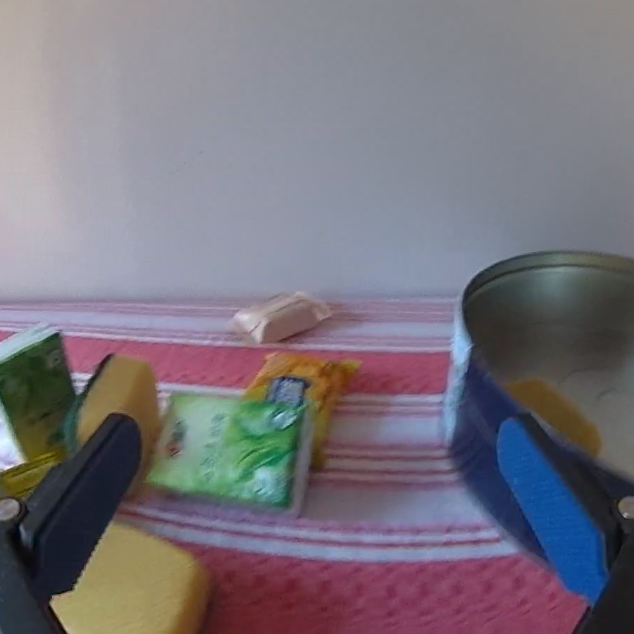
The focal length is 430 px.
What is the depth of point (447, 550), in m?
0.15
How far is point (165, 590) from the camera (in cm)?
11.4
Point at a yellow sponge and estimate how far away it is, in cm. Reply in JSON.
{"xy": [137, 602], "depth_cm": 10.8}
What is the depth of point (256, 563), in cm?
14.9
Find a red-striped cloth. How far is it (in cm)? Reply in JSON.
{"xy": [387, 606], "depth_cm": 13.0}
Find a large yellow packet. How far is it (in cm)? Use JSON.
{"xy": [293, 380], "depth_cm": 23.8}
